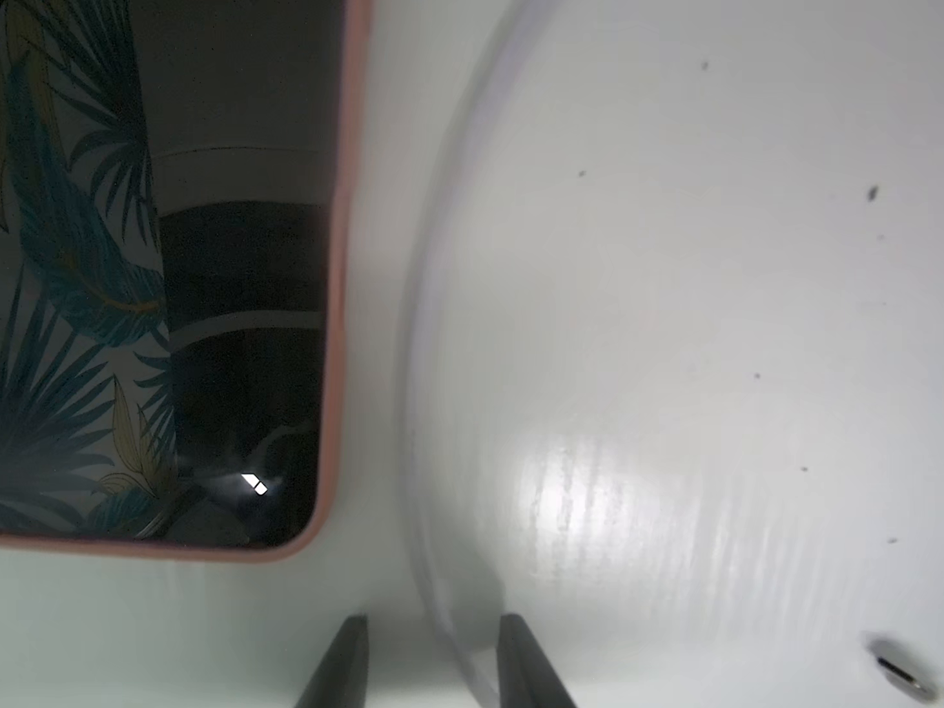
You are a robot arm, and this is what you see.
hand-cam up/down offset from the tool axis to the phone @ x=90, y=165 = up by 3.4 inches
required lateral move for the phone @ x=90, y=165 = left
